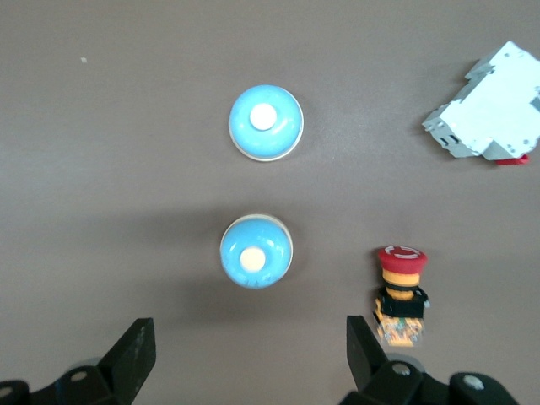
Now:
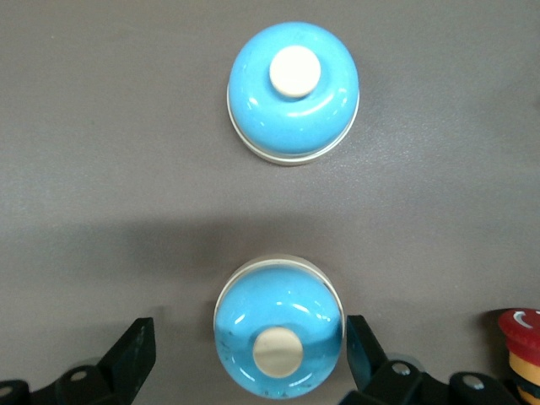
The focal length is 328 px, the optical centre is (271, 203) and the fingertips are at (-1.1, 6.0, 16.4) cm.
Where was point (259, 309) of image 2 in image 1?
[244, 239]
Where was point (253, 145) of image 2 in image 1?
[243, 151]
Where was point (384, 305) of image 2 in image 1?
[316, 245]
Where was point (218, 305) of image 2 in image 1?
[223, 240]
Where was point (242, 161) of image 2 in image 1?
[238, 158]
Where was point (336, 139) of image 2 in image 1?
[289, 148]
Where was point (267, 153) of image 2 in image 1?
[251, 155]
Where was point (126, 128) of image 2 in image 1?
[169, 139]
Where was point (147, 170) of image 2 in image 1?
[181, 164]
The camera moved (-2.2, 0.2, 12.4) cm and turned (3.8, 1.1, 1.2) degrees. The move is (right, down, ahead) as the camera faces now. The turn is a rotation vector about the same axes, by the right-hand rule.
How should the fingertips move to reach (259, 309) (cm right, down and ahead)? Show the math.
Match in image 1: (244, 239)
Lens distortion: small
With the camera's turn undone = (244, 239) rotated by (-3.8, -1.1, -1.2) degrees = (238, 262)
Shift in y = 262 - 309 = -47 px
Pixels from centre = 262 - 203 = 59 px
Depth = (focal length · move down - pixels from centre · move ahead) / shift = (328 · 0.2 - 59 · 12.4) / (-47) = (65.6 - 731.6) / (-47) = -666 / (-47) = 14.2 cm
Right of the camera = (x - centre x) · depth / focal length = (259 - 271) · 14.2 / 328 = -0.5 cm
Down from the camera = (y - centre y) · depth / focal length = (309 - 203) · 14.2 / 328 = 4.6 cm
From the fingertips = (right, down, depth) - fingertips = (-0.5, 4.6, 14.2) - (-1.1, 6.0, 16.4) = (0.6, -1.4, -2.2) cm
Would closing now pinch that exact spot? maybe
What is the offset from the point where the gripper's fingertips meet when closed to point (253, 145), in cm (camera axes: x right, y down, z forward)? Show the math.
Match in image 1: (243, 151)
Lens distortion: small
With the camera's turn undone = (243, 151) rotated by (-3.8, -1.1, -1.2) degrees = (236, 174)
Shift in y = 174 - 145 = 29 px
Pixels from centre = 174 - 203 = -29 px
Depth = (focal length · move down - pixels from centre · move ahead) / shift = (328 · 0.2 - (-29) · 12.4) / 29 = (65.6 - (-359.6)) / 29 = 425.2 / 29 = 14.7 cm
Right of the camera = (x - centre x) · depth / focal length = (253 - 271) · 14.7 / 328 = -0.8 cm
Down from the camera = (y - centre y) · depth / focal length = (145 - 203) · 14.7 / 328 = -2.6 cm
From the fingertips = (right, down, depth) - fingertips = (-0.8, -2.6, 14.7) - (-1.1, 6.0, 16.4) = (0.3, -8.6, -1.7) cm
Would closing now pinch that exact spot? no
